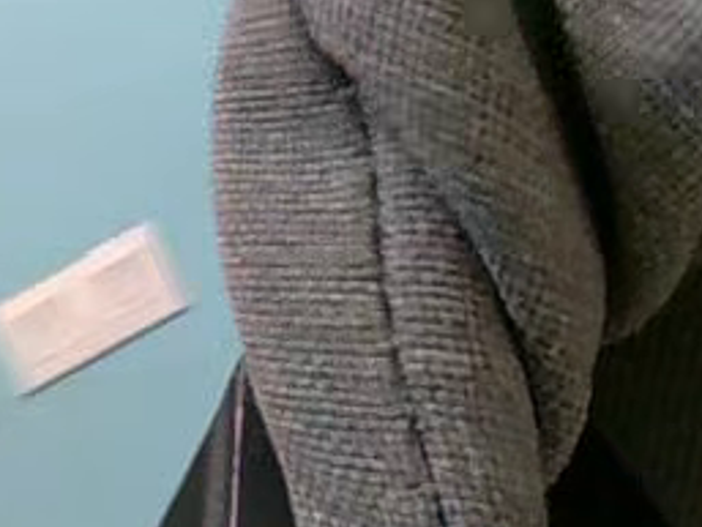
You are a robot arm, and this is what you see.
what is distance between the spot at pixel column 520, row 334 and the spot at pixel column 564, row 236
Report lengths in inches.
0.3 in
what is distance between the spot at pixel column 274, row 293 and the spot at pixel column 528, row 413
A) 0.7 in
B) 1.4 in
A)
what is distance between the spot at pixel column 624, row 219 and the spot at pixel column 473, row 329
Report lengths in inches.
0.6 in
Would you say the spot at pixel column 566, row 520 lies more than 1 in from where the camera is?
A) No
B) Yes
B)
How far into the scene is the spot at pixel column 564, row 236, counting from the camera?
A) 2.7 in
B) 0.6 in
C) 1.0 in
D) 1.6 in
A)
What depth would a depth sensor at the camera report for the spot at pixel column 520, row 334?
A) 1.5 in
B) 5.1 in
C) 2.7 in
C)
Guess how far the spot at pixel column 274, row 293 is from the lens.
A) 0.4 in
B) 2.8 in
C) 1.5 in
D) 0.8 in
B)
Along the viewing direction, how far away is the spot at pixel column 528, row 413?
A) 3.8 in
B) 2.7 in
B)
